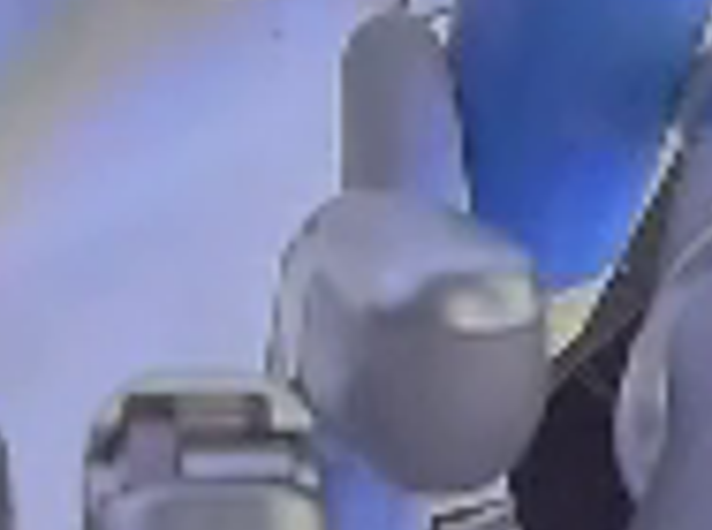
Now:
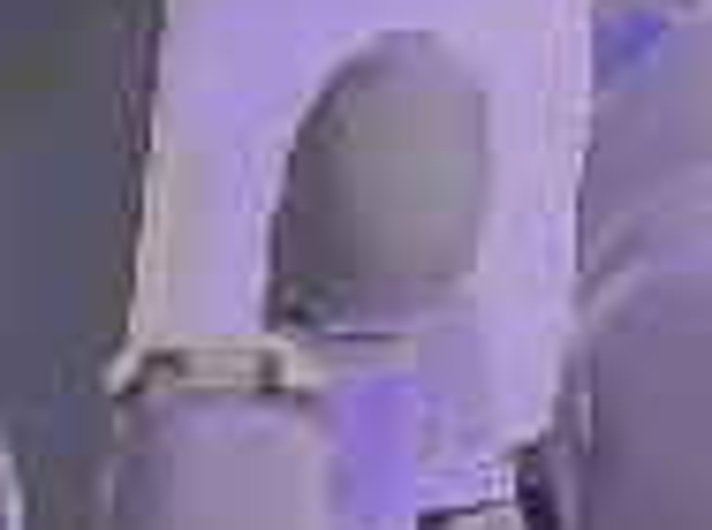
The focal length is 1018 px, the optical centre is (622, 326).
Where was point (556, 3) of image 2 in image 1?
[14, 261]
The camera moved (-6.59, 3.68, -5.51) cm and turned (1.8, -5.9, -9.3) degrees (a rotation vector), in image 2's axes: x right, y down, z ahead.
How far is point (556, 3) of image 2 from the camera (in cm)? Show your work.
Same point in image 1: (14, 261)
Lens distortion: too large to triangulate
Depth by eye ≈ 21.1 cm
